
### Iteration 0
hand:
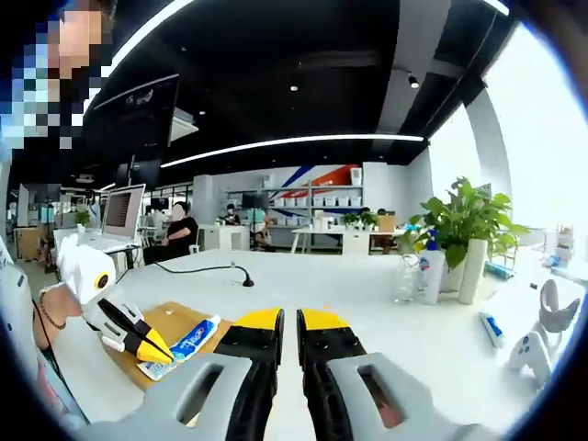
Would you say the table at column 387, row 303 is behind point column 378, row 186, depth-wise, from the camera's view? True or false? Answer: False.
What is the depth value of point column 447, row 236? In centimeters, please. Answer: 40.3 cm.

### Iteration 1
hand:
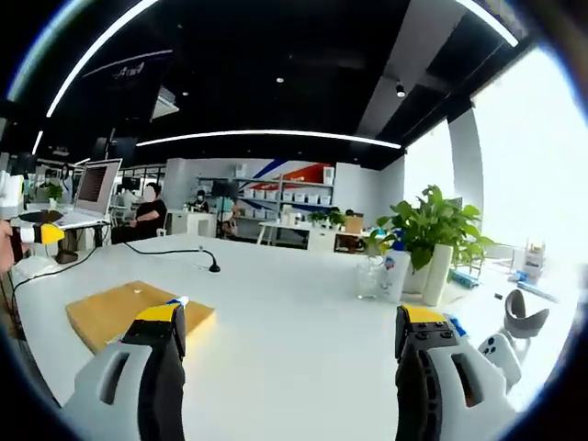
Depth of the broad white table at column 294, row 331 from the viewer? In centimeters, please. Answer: 31.0 cm.
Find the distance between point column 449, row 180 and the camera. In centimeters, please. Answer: 208.9 cm.
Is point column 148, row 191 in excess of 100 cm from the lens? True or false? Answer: True.
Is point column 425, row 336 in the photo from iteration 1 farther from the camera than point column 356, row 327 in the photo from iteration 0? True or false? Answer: False.
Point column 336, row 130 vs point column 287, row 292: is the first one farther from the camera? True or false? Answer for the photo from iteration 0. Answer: True.
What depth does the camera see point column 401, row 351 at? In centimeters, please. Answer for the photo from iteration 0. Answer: 23.1 cm.
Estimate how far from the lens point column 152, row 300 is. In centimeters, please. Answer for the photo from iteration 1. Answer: 26.6 cm.
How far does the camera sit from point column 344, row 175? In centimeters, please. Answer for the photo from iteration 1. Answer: 492.5 cm.
